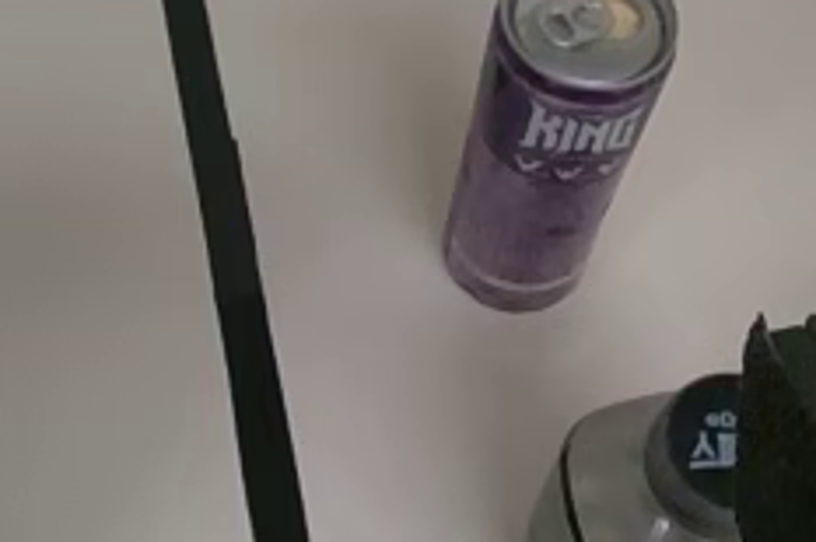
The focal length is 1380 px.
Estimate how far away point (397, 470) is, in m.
0.506
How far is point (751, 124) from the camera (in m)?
0.586
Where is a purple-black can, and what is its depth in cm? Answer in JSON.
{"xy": [583, 47], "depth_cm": 41.2}
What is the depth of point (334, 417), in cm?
51.4
